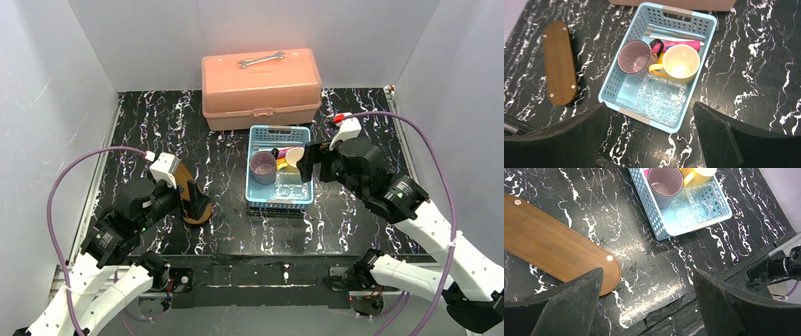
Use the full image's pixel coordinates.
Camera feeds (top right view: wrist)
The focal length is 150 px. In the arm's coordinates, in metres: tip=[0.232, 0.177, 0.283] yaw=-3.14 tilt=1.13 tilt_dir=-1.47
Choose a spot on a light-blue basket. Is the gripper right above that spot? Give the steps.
Light-blue basket: at (626, 88)
Where the gripper would land: (671, 116)
Offset right in the picture ≈ -0.130 m
Offset up in the picture ≈ 0.087 m
Picture right, in the arm's axes = (cos(yaw), sin(yaw)) = (cos(-3.14), sin(-3.14)) = (-1.000, -0.002)
Picture up, in the arm's axes = (-sin(yaw), cos(yaw)) = (0.002, -1.000)
Move = offset right × picture right + offset up × picture up = -0.130 × (-1.000, -0.002) + 0.087 × (0.002, -1.000) = (0.130, -0.087) m
New position = tip + move = (0.232, 0.177) + (0.130, -0.087) = (0.362, 0.090) m
Distance to move = √(0.130² + (-0.087)²) = 0.156 m
Lined up (within 0.02 m)? 0.156 ≥ 0.02, so no
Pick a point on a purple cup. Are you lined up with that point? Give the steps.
Purple cup: at (635, 61)
Where the gripper would land: (671, 116)
Offset right in the picture ≈ -0.094 m
Offset up in the picture ≈ 0.156 m
Picture right, in the arm's axes = (cos(yaw), sin(yaw)) = (cos(-3.14), sin(-3.14)) = (-1.000, -0.002)
Picture up, in the arm's axes = (-sin(yaw), cos(yaw)) = (0.002, -1.000)
Move = offset right × picture right + offset up × picture up = -0.094 × (-1.000, -0.002) + 0.156 × (0.002, -1.000) = (0.094, -0.156) m
New position = tip + move = (0.232, 0.177) + (0.094, -0.156) = (0.326, 0.021) m
Distance to move = √(0.094² + (-0.156)²) = 0.182 m
Lined up (within 0.02 m)? 0.182 ≥ 0.02, so no
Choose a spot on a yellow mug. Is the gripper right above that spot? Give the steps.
Yellow mug: at (681, 63)
Where the gripper would land: (671, 116)
Offset right in the picture ≈ 0.033 m
Offset up in the picture ≈ 0.125 m
Picture right, in the arm's axes = (cos(yaw), sin(yaw)) = (cos(-3.14), sin(-3.14)) = (-1.000, -0.002)
Picture up, in the arm's axes = (-sin(yaw), cos(yaw)) = (0.002, -1.000)
Move = offset right × picture right + offset up × picture up = 0.033 × (-1.000, -0.002) + 0.125 × (0.002, -1.000) = (-0.033, -0.125) m
New position = tip + move = (0.232, 0.177) + (-0.033, -0.125) = (0.199, 0.052) m
Distance to move = √((-0.033)² + (-0.125)²) = 0.129 m
Lined up (within 0.02 m)? 0.129 ≥ 0.02, so no
